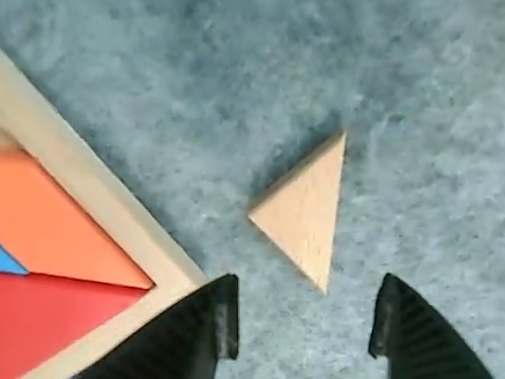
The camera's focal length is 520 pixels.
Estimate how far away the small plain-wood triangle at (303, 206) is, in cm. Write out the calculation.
Physical size ≈ 2.3 cm
Endpoints: (254, 201), (337, 211)
Apparent size = √((337 - 254)² + (211 - 201)²) = 84 px
Distance from the camera = focal length × physical size / apparent size = 520 × 2.3 / 84 = 14.2 cm
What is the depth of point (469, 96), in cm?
13.8
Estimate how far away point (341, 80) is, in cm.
13.6
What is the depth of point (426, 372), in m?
0.09
